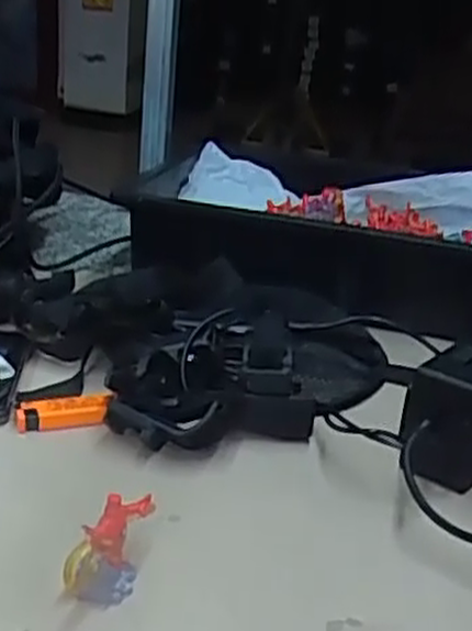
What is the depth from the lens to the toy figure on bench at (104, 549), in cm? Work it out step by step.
Edges: (119, 493), (89, 603)
Actual span parallel to the image plane ≈ 5.5 cm
Span in pixels = √((119 − 89)² + (603 − 493)²) = 114 px
Focal length ≈ 830 px
Distance from the camera = focal length × actual span ÷ span in pixels = 830 × 5.5 ÷ 114 = 40.0 cm
